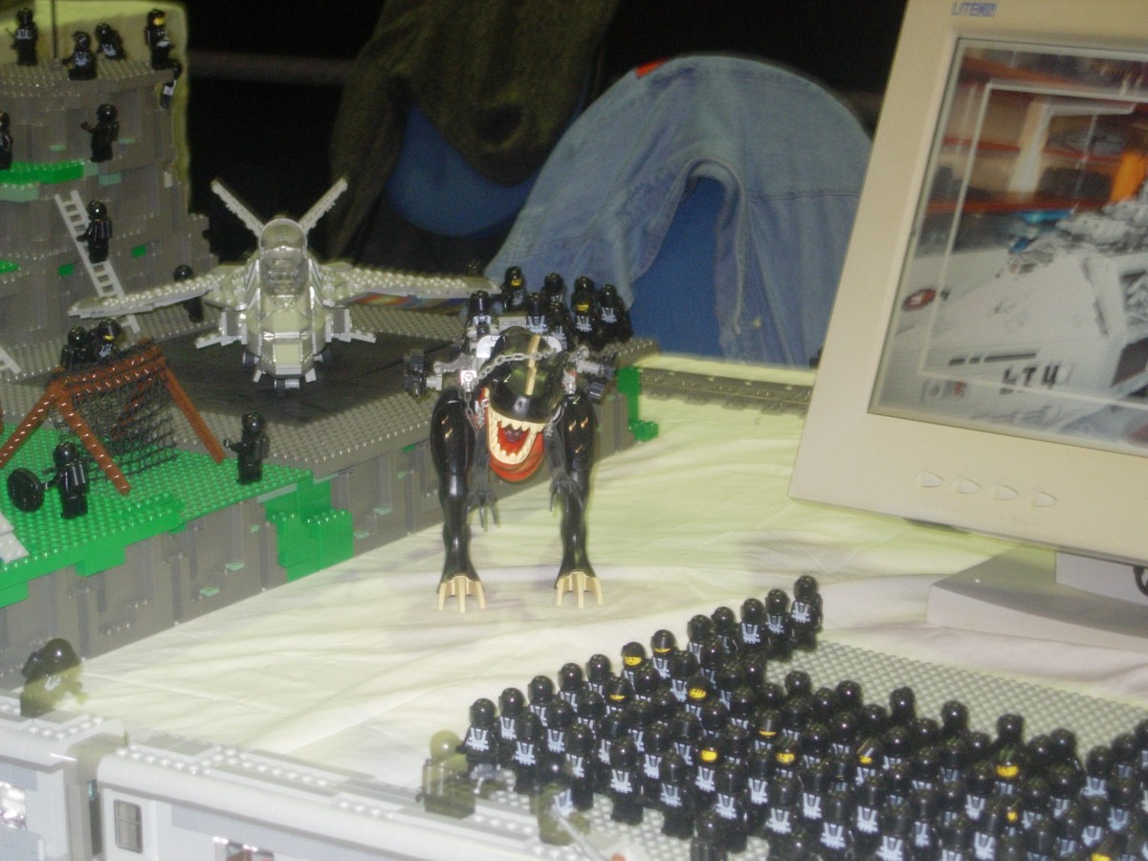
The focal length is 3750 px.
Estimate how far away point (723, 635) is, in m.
2.088
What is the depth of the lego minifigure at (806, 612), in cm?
214.6
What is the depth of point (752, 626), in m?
2.101
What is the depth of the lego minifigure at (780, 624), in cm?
212.5
